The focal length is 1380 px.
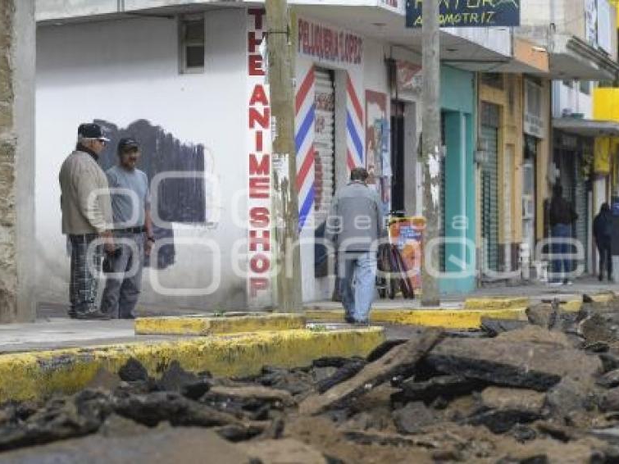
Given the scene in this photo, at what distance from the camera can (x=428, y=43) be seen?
51.2 feet

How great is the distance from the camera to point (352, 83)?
19.6 metres

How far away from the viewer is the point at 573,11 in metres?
29.2

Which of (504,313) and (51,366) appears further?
(504,313)

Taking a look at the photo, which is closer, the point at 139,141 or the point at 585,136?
the point at 139,141

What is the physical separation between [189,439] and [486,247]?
21.4 metres

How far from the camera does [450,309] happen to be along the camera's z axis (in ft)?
51.0

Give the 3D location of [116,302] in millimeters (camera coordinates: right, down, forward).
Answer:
(-1939, 711, 13873)

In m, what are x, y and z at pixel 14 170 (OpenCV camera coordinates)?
(-2.68, -0.55, 12.57)

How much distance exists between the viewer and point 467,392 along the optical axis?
738 cm

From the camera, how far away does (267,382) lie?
8.20 m

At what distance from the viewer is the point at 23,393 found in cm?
766

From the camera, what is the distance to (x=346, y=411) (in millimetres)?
6964

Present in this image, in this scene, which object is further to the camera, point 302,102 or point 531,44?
point 531,44

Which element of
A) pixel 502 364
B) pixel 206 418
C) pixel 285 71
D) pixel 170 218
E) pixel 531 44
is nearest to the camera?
pixel 206 418

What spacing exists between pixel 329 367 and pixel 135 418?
11.7ft

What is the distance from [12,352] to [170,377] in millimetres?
1800

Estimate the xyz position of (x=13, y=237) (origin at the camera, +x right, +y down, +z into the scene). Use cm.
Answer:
(-269, 5, 1258)

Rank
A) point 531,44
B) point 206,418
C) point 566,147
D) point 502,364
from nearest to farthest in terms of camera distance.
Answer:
point 206,418 < point 502,364 < point 531,44 < point 566,147

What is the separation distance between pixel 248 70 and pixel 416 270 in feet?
13.9

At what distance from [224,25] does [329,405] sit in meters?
11.1

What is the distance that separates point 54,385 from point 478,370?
239 cm

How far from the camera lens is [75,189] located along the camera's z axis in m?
13.6
